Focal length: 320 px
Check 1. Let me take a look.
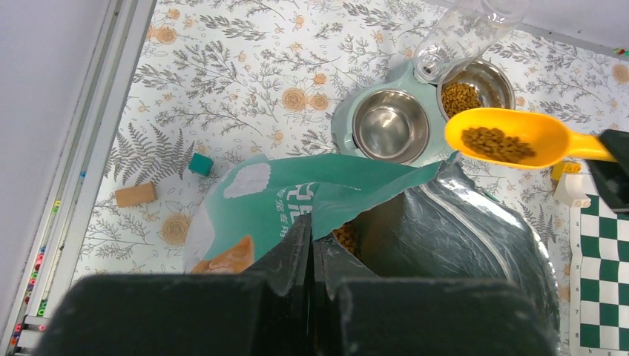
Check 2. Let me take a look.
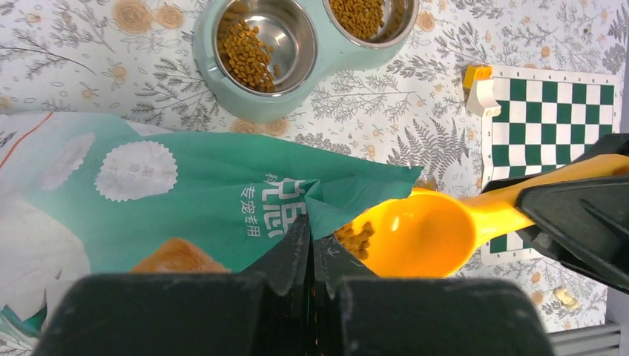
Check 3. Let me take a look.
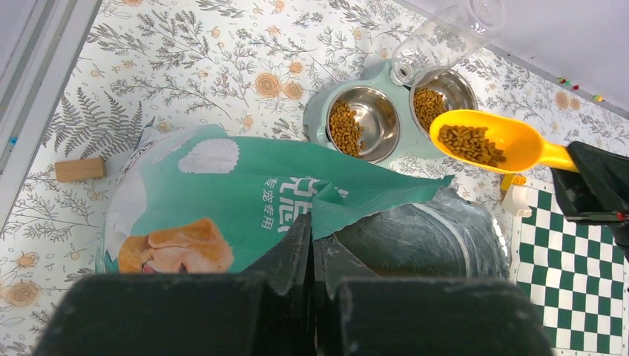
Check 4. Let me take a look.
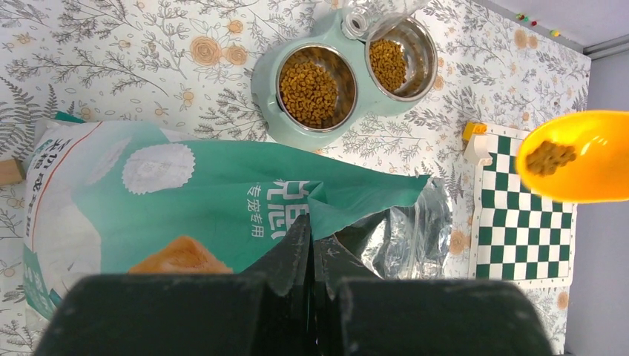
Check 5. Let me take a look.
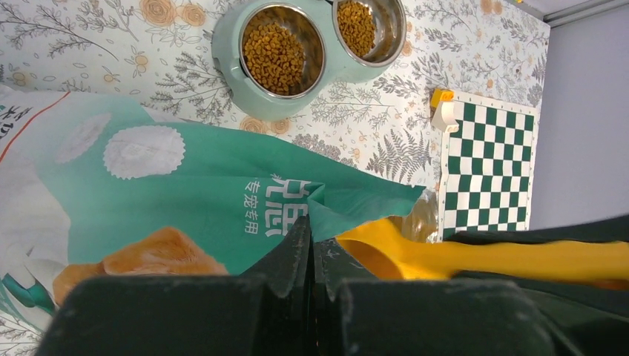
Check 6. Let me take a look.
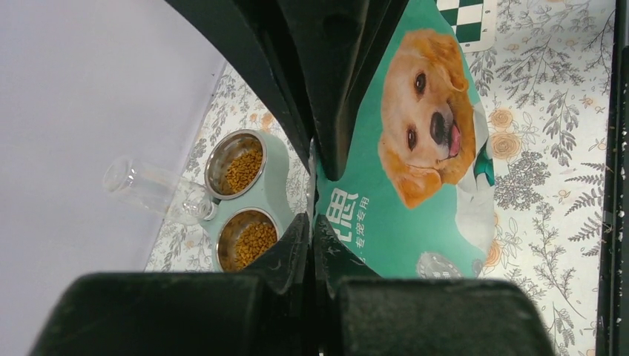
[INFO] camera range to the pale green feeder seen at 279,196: 53.3 cm.
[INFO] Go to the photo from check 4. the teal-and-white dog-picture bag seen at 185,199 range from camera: 18.3 cm.
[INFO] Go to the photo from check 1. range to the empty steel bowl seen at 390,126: 50.7 cm.
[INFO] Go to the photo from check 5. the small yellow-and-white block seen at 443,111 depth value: 58.7 cm.
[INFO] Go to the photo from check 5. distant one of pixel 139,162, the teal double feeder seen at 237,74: The teal double feeder seen at 237,74.
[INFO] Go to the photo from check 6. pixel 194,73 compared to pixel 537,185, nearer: Pixel 537,185.
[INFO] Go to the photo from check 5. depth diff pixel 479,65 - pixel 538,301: 51.3 cm.
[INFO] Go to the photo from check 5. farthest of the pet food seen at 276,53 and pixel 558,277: The pet food seen at 276,53.
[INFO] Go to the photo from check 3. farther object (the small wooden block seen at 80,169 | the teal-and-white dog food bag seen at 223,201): The small wooden block.
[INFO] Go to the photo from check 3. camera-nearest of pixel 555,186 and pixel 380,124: Pixel 555,186.
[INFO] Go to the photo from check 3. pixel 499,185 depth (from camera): 60.9 cm.
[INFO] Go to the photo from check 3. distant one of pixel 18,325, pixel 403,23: Pixel 403,23.
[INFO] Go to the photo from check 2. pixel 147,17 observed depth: 36.9 cm.
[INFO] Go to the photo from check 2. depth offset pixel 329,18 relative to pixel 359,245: 19.2 cm.
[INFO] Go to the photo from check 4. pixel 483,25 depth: 62.5 cm.
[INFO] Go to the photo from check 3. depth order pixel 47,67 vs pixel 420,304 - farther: Pixel 47,67.
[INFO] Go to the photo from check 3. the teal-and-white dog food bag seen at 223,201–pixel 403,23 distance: 55.0 cm.
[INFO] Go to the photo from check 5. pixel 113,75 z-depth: 36.6 cm.
